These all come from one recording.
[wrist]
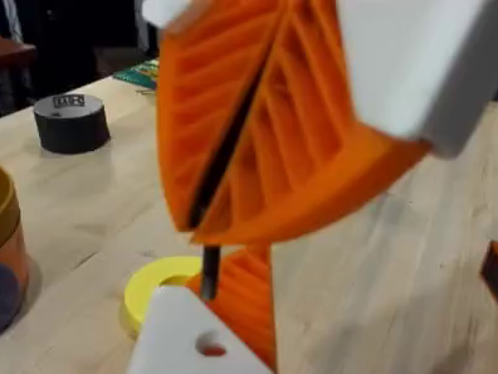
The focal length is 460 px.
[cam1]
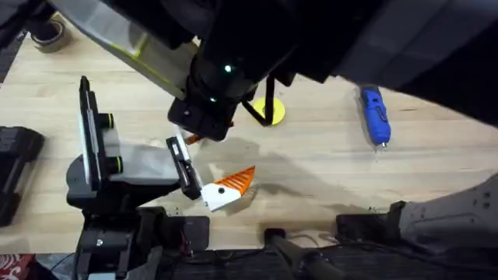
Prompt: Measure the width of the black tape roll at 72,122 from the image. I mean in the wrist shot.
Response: The width across the black tape roll at 72,122 works out to 8.1 cm.

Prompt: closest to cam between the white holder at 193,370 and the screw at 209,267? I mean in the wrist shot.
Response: Between the white holder at 193,370 and the screw at 209,267, the one more in the foreground is the white holder.

